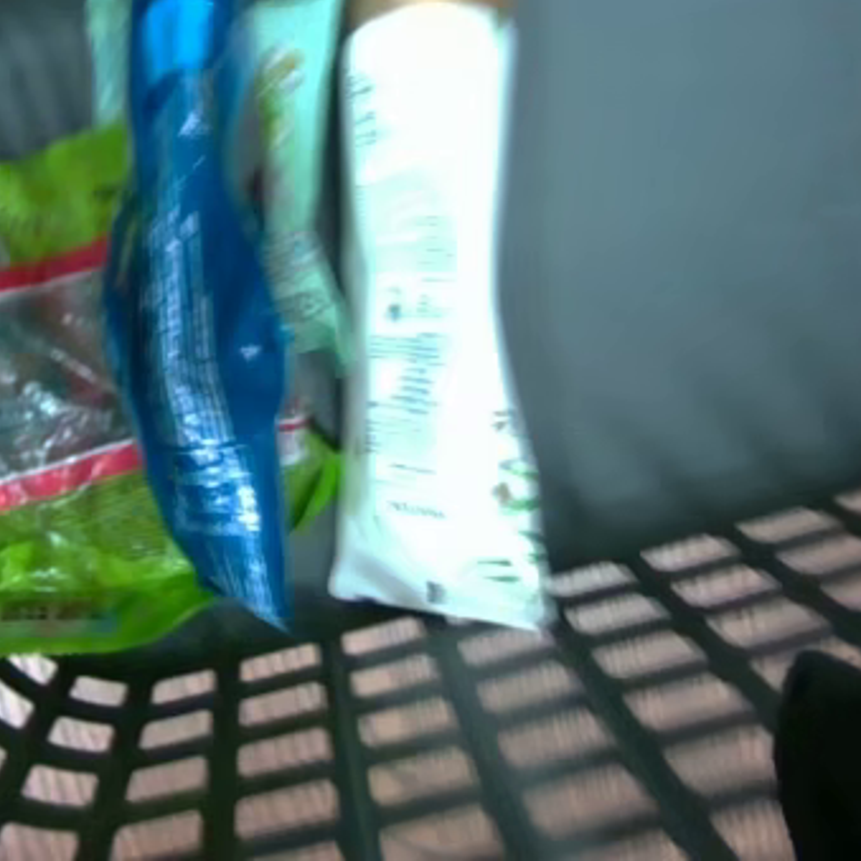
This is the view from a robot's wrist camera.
To point right at the blue packet, I need to shift 3.4cm to the left and 0.1cm up.
Moving straight along its axis, the tool tip reaches the level of the blue packet after 11.7cm.
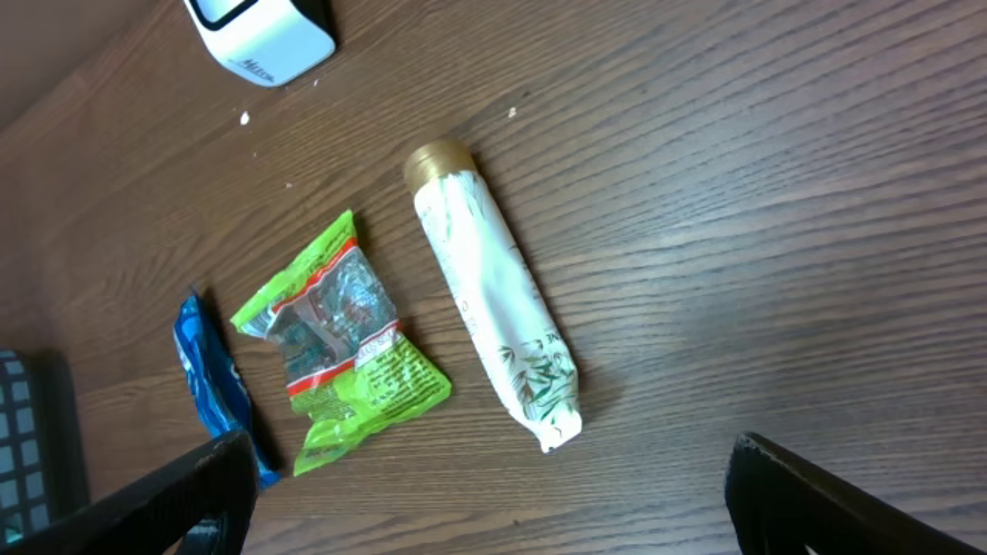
Moving straight along its axis, the tool tip reaches the level of the white tube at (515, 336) after 18.6cm.
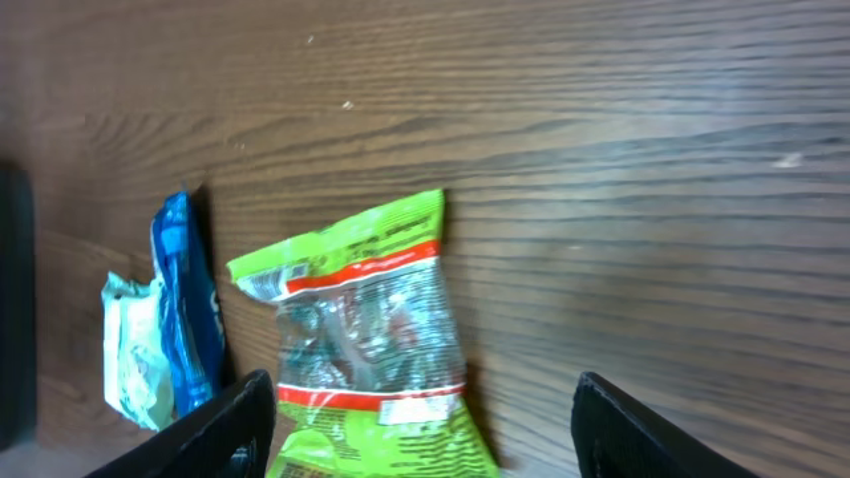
Moving straight along its axis, the tool tip reaches the level of the blue packet after 17.9cm.
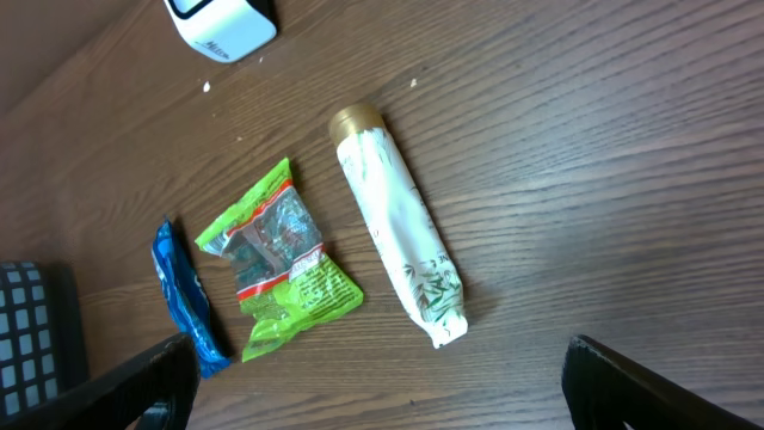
Moving straight along its axis, the tool tip reaches the level of the white tube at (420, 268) after 18.4cm.
